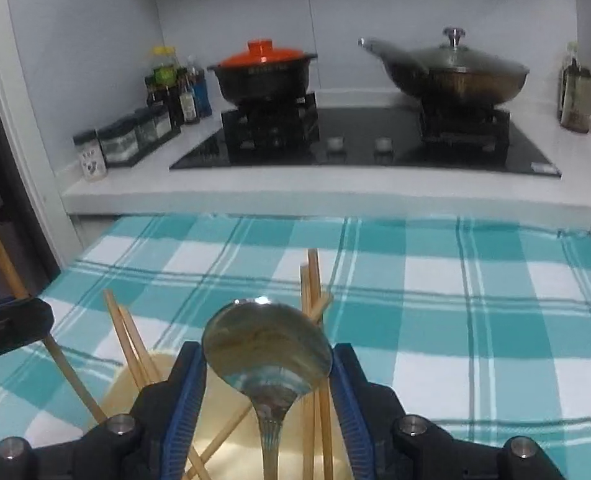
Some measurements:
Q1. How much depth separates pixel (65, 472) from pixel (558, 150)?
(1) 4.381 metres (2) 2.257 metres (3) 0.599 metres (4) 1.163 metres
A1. (3) 0.599 metres

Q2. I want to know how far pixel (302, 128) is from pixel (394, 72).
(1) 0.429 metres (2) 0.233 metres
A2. (2) 0.233 metres

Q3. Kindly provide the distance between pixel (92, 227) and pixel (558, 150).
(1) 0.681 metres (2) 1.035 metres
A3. (2) 1.035 metres

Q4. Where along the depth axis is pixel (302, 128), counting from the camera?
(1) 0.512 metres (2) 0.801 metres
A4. (2) 0.801 metres

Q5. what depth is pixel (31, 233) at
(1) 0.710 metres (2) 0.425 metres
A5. (1) 0.710 metres

